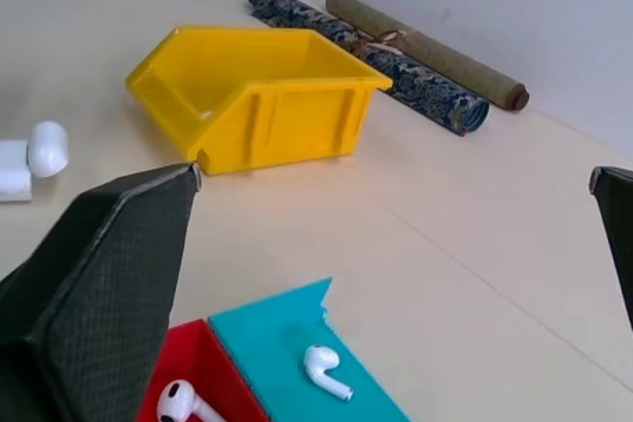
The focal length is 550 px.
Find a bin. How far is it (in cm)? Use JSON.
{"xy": [243, 98], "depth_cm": 40.6}
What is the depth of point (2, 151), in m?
0.360
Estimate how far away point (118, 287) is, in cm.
6.8
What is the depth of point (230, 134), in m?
0.420
